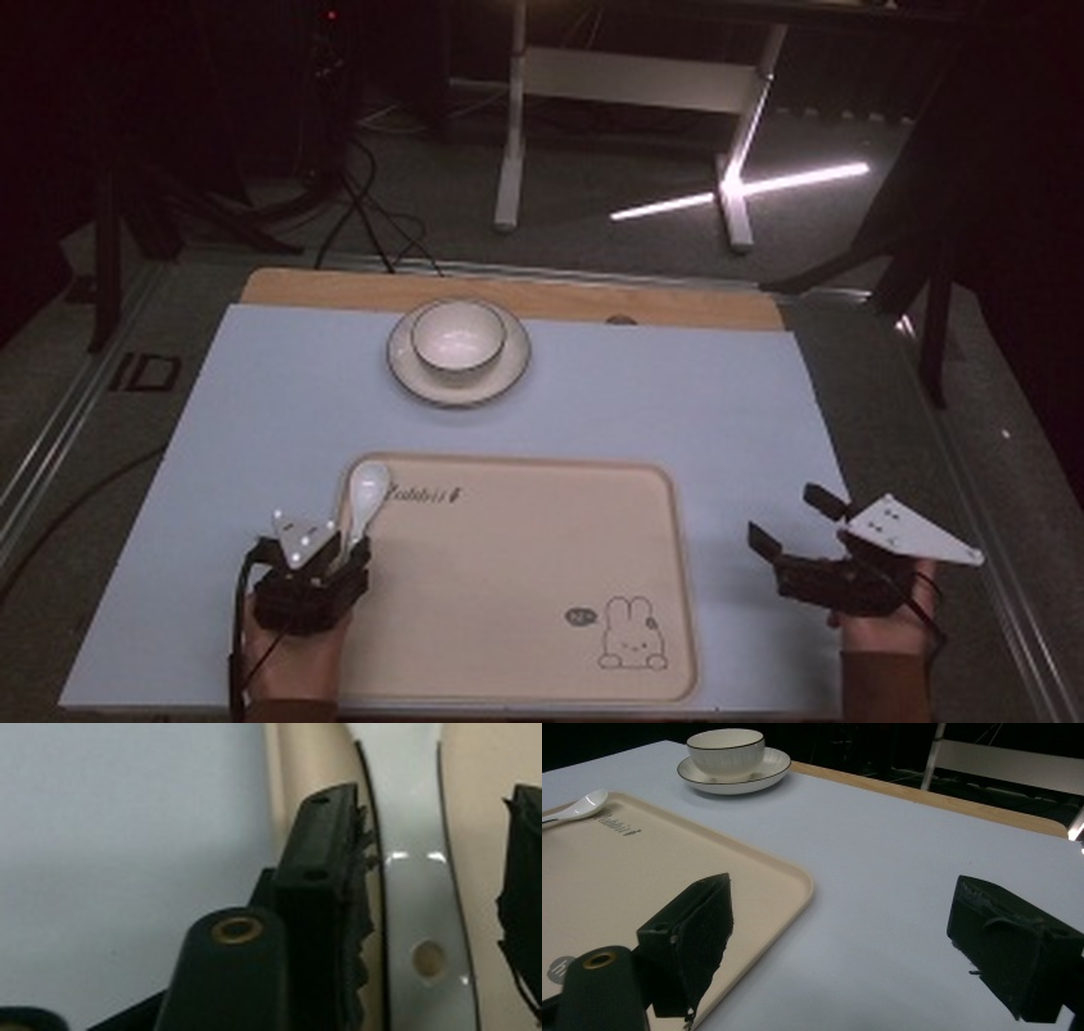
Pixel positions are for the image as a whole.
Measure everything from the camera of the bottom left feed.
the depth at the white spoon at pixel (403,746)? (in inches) 4.8 inches
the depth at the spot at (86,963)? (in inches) 5.1 inches
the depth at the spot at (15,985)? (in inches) 5.0 inches
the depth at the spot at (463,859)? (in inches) 4.5 inches
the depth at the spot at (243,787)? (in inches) 5.7 inches
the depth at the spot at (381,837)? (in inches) 4.4 inches
